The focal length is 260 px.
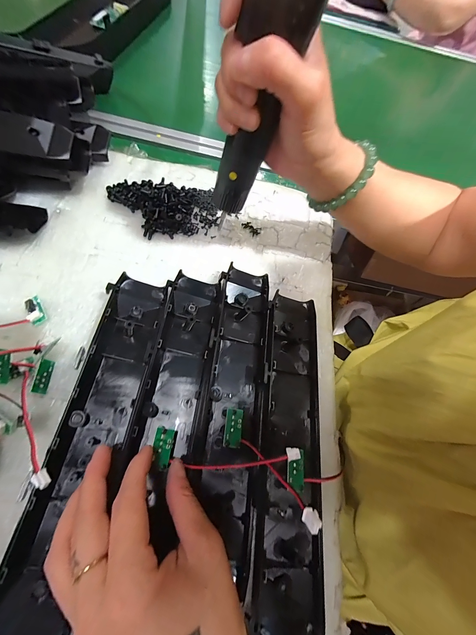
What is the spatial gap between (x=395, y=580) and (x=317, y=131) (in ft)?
0.983

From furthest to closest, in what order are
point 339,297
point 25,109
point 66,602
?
point 339,297
point 25,109
point 66,602

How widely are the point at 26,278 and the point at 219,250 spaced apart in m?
0.207

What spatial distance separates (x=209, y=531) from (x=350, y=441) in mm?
144

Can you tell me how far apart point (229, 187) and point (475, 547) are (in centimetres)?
28.1

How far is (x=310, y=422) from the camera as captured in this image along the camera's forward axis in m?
0.244

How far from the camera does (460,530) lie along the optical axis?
132mm

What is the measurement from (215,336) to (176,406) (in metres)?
0.072

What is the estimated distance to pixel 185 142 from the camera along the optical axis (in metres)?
0.408

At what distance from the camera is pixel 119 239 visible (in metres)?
0.305

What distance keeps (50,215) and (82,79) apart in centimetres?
23.6

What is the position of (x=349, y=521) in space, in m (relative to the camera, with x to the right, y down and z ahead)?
(0.105, 0.193, 0.244)

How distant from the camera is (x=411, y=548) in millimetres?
159

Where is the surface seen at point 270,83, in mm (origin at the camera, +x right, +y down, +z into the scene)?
(19, -138, 153)

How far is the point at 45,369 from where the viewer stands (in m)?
0.229

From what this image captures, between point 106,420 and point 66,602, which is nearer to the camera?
point 66,602

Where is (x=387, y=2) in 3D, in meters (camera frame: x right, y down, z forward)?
(0.410, -0.861, 0.708)

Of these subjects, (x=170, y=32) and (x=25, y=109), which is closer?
(x=25, y=109)

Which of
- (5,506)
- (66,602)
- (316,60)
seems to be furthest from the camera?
(5,506)

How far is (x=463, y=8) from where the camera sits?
641 millimetres

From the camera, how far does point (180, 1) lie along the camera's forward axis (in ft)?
2.166

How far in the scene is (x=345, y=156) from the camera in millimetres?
209

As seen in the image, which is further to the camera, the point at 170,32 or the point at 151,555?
the point at 170,32
